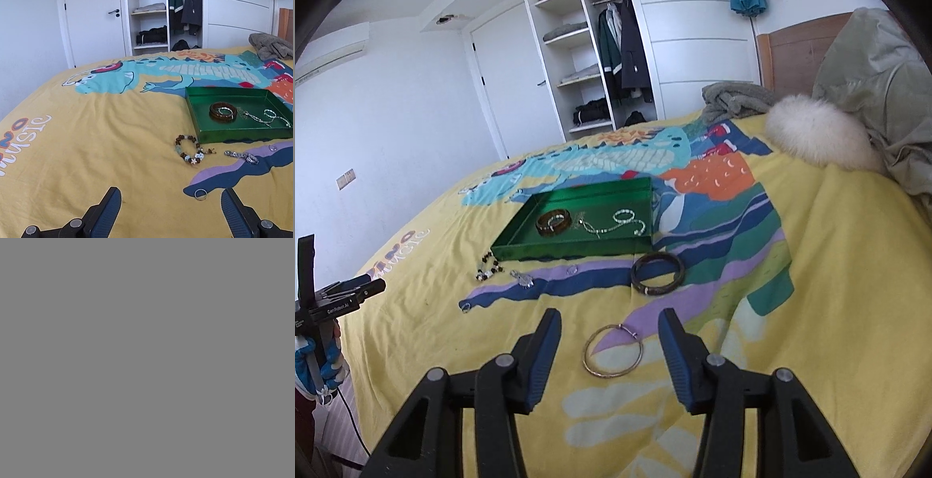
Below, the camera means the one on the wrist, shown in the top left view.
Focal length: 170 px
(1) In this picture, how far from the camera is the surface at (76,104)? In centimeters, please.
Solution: 57.0
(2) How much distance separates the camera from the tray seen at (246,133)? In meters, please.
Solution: 0.312
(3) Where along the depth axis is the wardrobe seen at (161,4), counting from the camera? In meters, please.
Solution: 1.460
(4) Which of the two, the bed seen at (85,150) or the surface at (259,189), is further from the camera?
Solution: bed seen at (85,150)
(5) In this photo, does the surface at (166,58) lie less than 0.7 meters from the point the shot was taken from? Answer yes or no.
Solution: No
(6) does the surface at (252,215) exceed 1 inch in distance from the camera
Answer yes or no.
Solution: Yes
